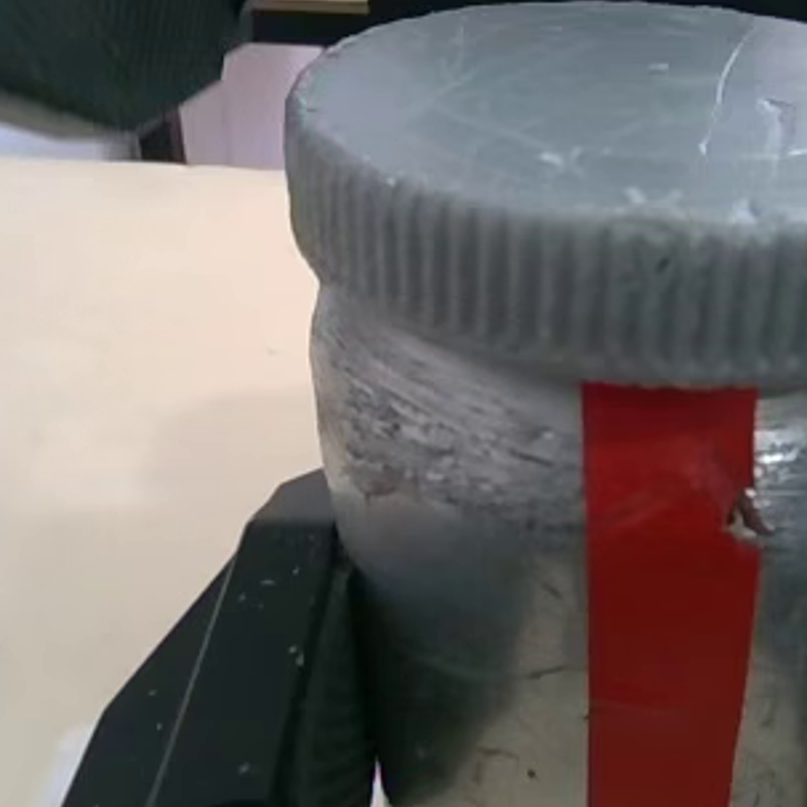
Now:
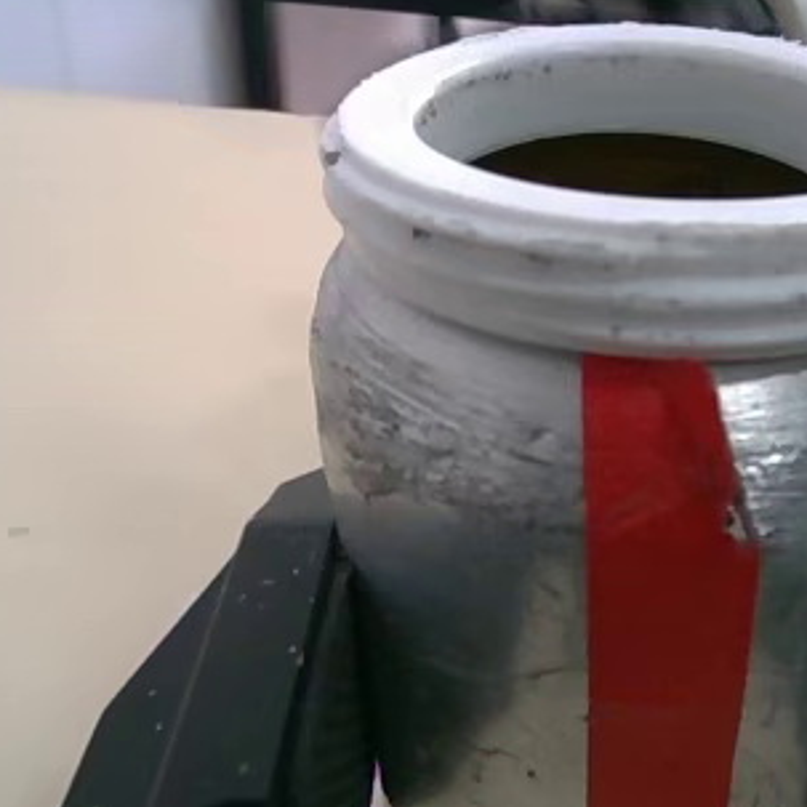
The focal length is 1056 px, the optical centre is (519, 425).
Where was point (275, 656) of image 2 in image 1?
on the gripper
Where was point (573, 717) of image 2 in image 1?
on the gripper
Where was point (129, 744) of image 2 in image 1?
on the gripper
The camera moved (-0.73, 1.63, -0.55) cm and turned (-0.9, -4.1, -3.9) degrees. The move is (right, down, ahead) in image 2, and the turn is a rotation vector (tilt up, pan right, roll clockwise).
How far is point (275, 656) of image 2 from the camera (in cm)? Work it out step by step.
In image 1: it moves with the camera, so can't triangulate
Depth ≈ 6.6 cm
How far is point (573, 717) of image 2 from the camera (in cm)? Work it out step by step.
In image 1: it moves with the camera, so can't triangulate
Depth ≈ 6.5 cm
